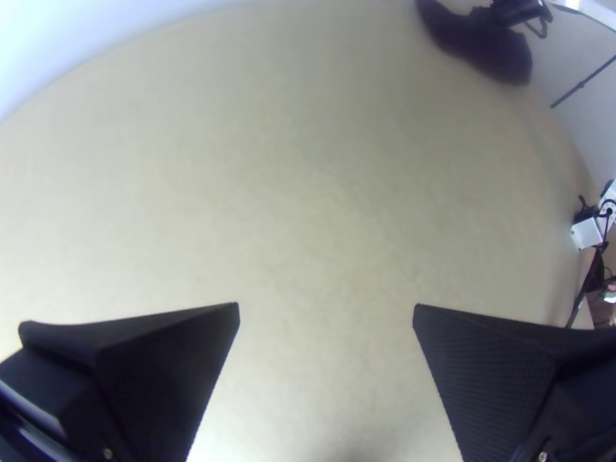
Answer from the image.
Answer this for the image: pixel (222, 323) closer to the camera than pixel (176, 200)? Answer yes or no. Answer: Yes.
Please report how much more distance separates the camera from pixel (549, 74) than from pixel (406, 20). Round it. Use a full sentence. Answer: Behind pixel (406, 20), at a greater camera distance, sits pixel (549, 74), by 16 cm.
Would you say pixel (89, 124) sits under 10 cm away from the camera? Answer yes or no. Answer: No.
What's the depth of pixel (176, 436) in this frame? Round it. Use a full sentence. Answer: The estimated depth of pixel (176, 436) from the camera is 6 cm.
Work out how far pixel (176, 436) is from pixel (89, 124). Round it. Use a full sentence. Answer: A straight line from pixel (176, 436) to pixel (89, 124) would be 38 cm long.
